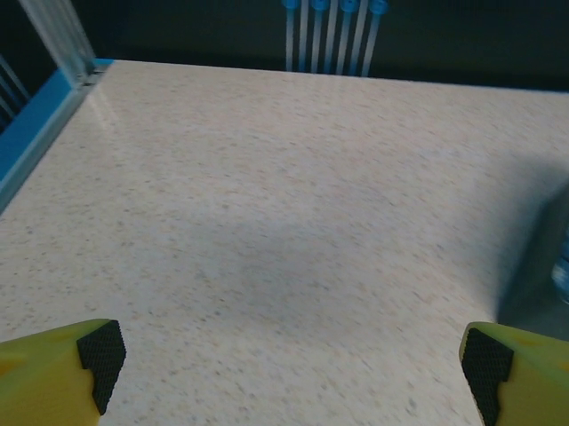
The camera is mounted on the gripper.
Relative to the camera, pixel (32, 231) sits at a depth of 33 centimetres.
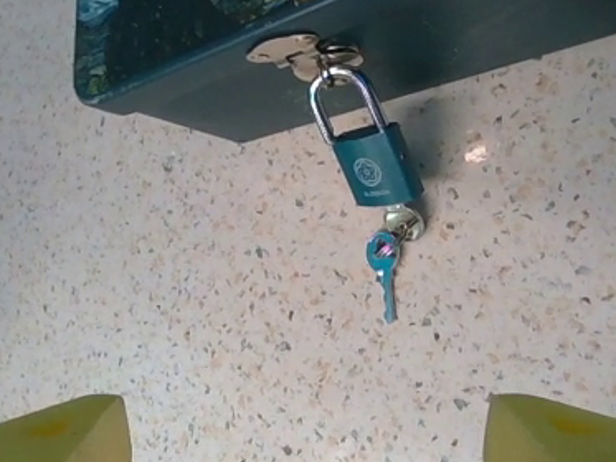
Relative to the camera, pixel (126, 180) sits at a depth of 32 centimetres.
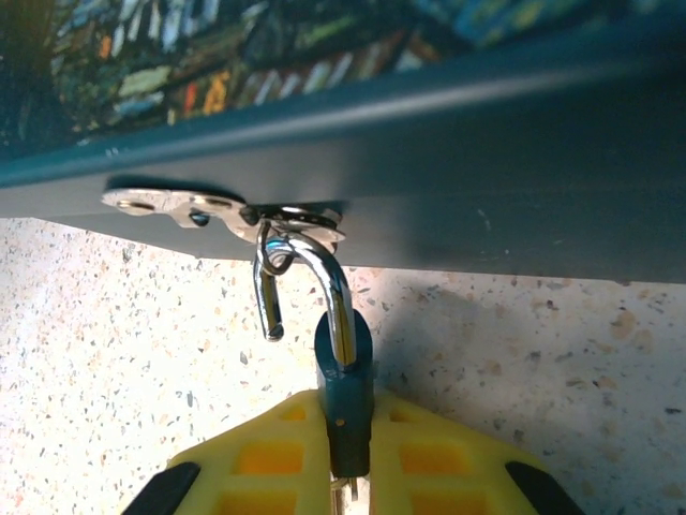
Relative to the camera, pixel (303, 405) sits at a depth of 8 centimetres.
